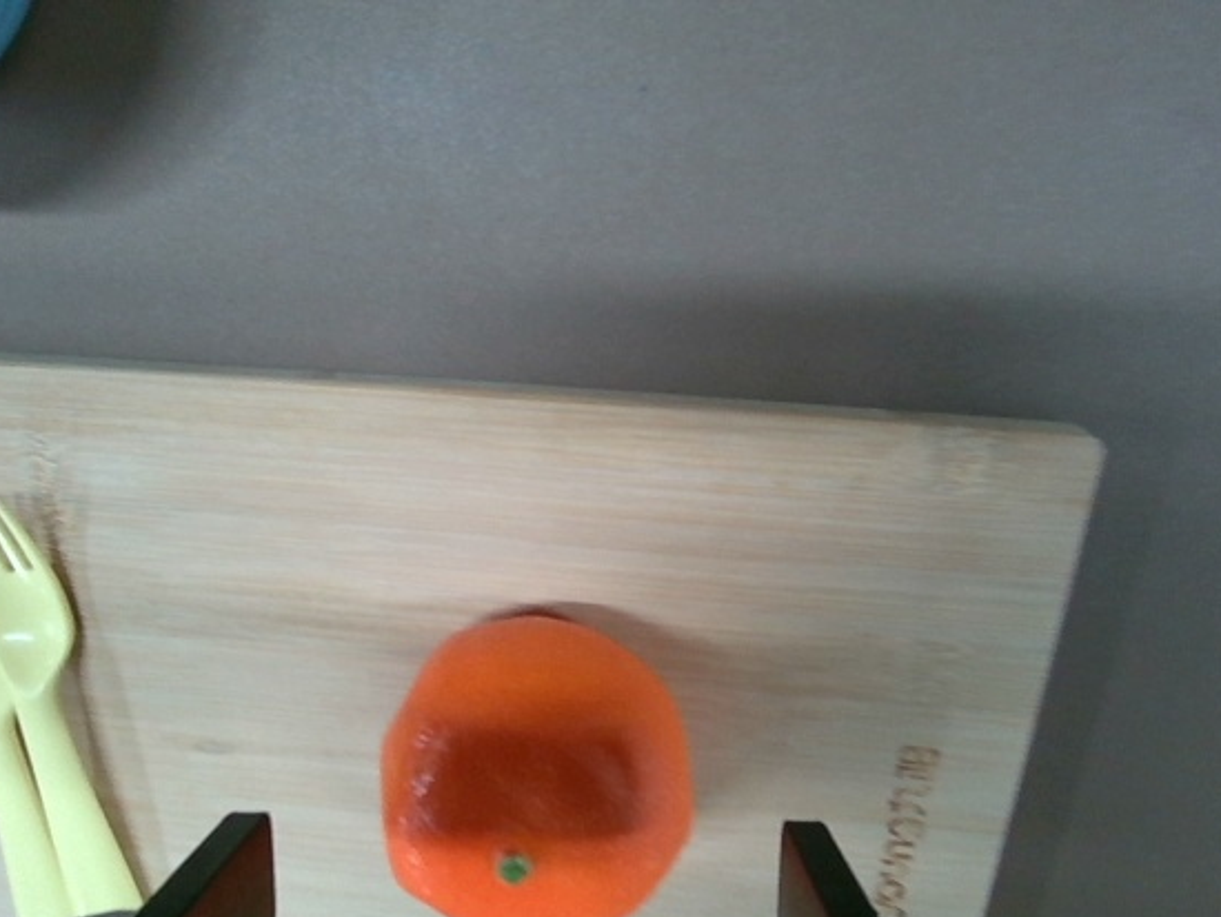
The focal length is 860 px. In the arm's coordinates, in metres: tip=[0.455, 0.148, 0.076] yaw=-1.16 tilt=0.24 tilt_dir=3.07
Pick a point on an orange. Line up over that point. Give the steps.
Orange: at (538, 787)
Spot straight below the gripper: (543, 808)
Error right in the picture: about -0.001 m
Error up in the picture: about 0.004 m
Picture right, in the arm's axes = (cos(yaw), sin(yaw)) = (cos(-1.16), sin(-1.16)) = (0.399, -0.917)
Picture up, in the arm's axes = (-sin(yaw), cos(yaw)) = (0.917, 0.399)
Move = error right * picture right + error up * picture up = -0.001 * (0.399, -0.917) + 0.004 * (0.917, 0.399) = (0.003, 0.003) m
Target = tip + move = (0.455, 0.148) + (0.003, 0.003) = (0.458, 0.151) m
Distance to move = sqrt(0.003^2 + 0.003^2) = 0.004 m
Lined up before moving (within 0.02 m)? 0.004 < 0.02, so yes
